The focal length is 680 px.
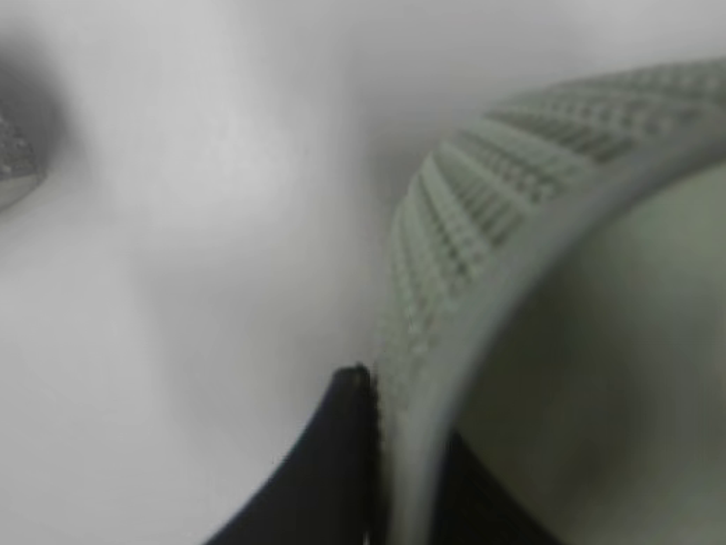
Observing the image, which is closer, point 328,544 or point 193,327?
point 328,544

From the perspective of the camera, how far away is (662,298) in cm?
16.4

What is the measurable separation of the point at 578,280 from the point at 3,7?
14.9cm

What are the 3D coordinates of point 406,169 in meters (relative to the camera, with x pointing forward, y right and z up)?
(0.177, 0.011, 0.027)

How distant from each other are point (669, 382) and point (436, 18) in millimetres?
106

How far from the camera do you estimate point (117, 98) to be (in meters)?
0.17

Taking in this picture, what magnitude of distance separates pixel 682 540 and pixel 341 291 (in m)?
0.11

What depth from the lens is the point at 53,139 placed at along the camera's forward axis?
0.554ft

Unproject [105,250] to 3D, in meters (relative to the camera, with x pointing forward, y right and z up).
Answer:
(0.177, -0.066, 0.006)

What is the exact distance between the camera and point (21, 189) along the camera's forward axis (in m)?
0.17

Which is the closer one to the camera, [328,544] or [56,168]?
[328,544]

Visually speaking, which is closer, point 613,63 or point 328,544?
point 328,544

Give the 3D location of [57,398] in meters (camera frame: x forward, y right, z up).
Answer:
(0.187, -0.082, -0.034)

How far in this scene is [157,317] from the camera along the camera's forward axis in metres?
0.18

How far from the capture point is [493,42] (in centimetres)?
17.0

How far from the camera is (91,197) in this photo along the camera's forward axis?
6.83 inches

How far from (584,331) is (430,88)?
7.1cm

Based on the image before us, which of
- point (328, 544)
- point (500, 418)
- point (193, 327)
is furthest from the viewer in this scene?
point (193, 327)

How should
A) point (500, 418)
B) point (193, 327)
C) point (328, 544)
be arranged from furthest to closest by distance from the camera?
1. point (193, 327)
2. point (500, 418)
3. point (328, 544)

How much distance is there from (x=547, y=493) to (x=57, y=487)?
5.16 inches

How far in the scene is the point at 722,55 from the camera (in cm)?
17.5

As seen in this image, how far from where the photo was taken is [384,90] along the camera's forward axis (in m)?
0.17
